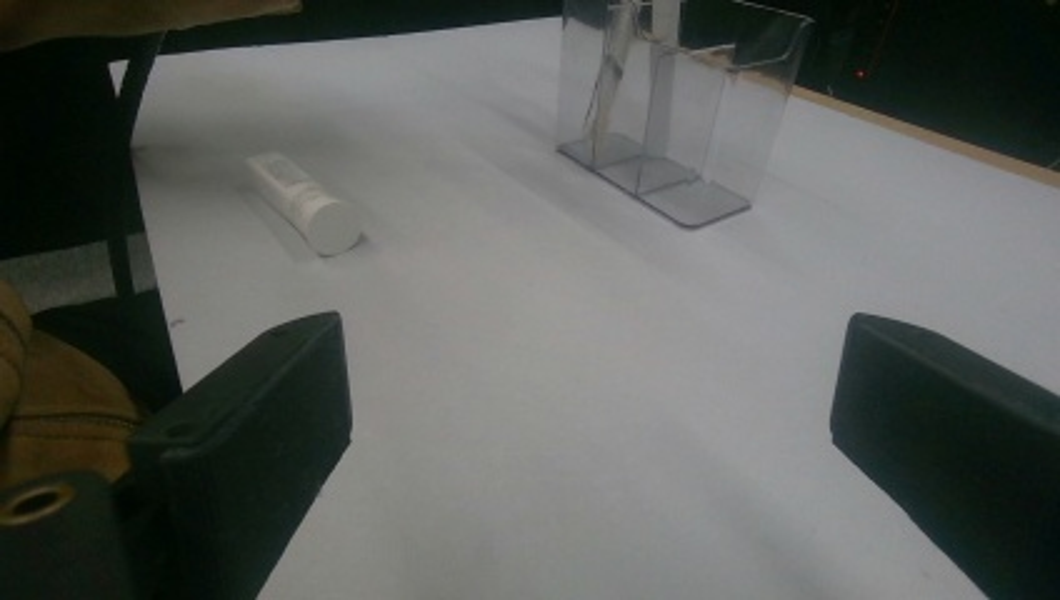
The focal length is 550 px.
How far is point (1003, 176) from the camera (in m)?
0.376
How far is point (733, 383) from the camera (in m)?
0.207
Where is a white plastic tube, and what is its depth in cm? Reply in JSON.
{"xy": [313, 211], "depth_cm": 24.9}
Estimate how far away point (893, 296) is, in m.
0.257
